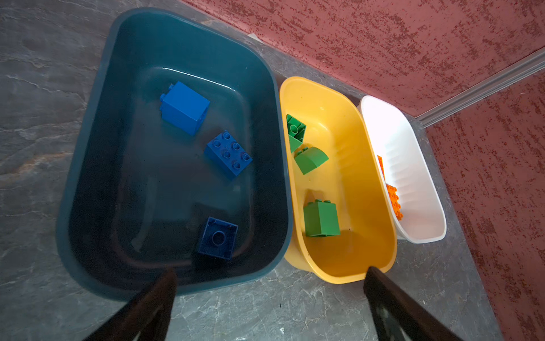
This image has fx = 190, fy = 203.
Which of the dark teal plastic tub near x=144, y=182 and the mustard yellow plastic tub near x=345, y=181 is closer to the fingertips of the robot arm?
=> dark teal plastic tub
State the up/down offset of the cube near x=184, y=107 from the gripper's pointing line in the gripper's frame. (Unit: inches) Number only. Use signs: + is up.
=> +2.0
what's the side-to-side gap from the fingers to the cube near x=184, y=107
(Unit: inches) Number only. Positive means left.
=> +3.5
The green lego near x=320, y=212 — left of the gripper or not?
=> no
What's the forward offset of the cube near x=184, y=107 from the fingertips along the tool axis? (Unit: inches) Number only.
=> 5.9
